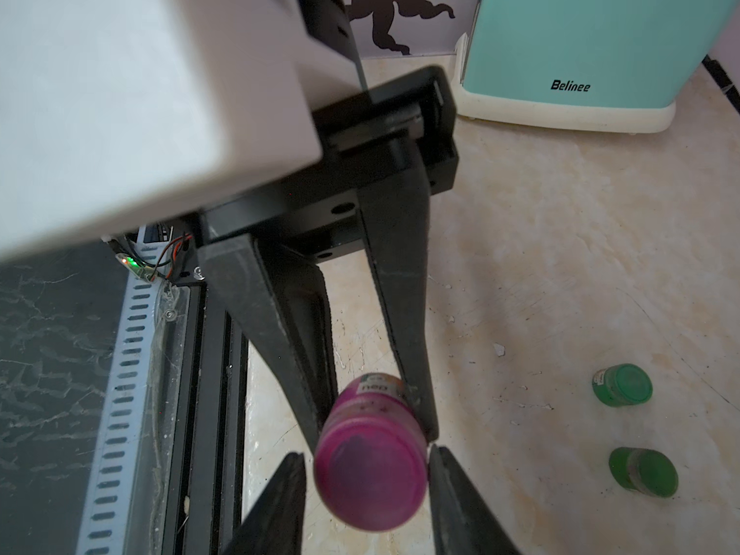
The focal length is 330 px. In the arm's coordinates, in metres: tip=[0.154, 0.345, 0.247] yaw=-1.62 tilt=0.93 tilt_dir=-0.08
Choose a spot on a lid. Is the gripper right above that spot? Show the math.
Lid: pixel (371, 480)
Spot straight below the gripper: (366, 468)
Offset right in the image ≈ 0.001 m
Offset up in the image ≈ -0.003 m
Image right, in the arm's axes = (cos(yaw), sin(yaw)) = (cos(-1.62), sin(-1.62)) = (-0.049, -0.999)
Image up, in the arm's axes = (-sin(yaw), cos(yaw)) = (0.999, -0.049)
Move = offset right × image right + offset up × image up = 0.001 × (-0.049, -0.999) + (-0.003) × (0.999, -0.049) = (-0.003, -0.001) m
Goal = tip + move = (0.154, 0.345) + (-0.003, -0.001) = (0.151, 0.344) m
Distance to move = √((-0.003)² + (-0.001)²) = 0.003 m
Lined up (within 0.02 m)? 0.003 < 0.02, so yes
